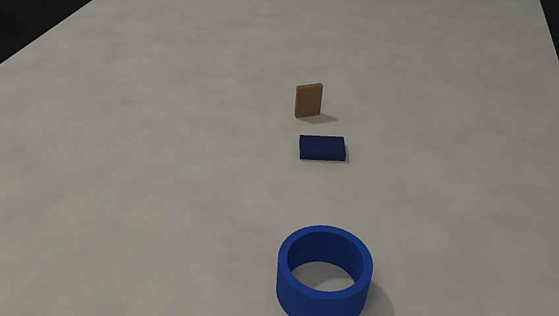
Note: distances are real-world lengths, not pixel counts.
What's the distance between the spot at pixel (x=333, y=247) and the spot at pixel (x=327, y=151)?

18.5 centimeters.

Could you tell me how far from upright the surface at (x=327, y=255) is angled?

0°.

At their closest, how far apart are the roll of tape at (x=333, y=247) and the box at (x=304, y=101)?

26.7 centimeters.

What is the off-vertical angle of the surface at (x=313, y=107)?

0°.

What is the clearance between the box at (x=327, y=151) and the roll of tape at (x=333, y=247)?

16.8 centimeters.

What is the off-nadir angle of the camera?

51°.

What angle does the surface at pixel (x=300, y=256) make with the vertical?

0°.

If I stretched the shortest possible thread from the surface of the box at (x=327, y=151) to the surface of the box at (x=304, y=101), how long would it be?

5.8 centimeters.

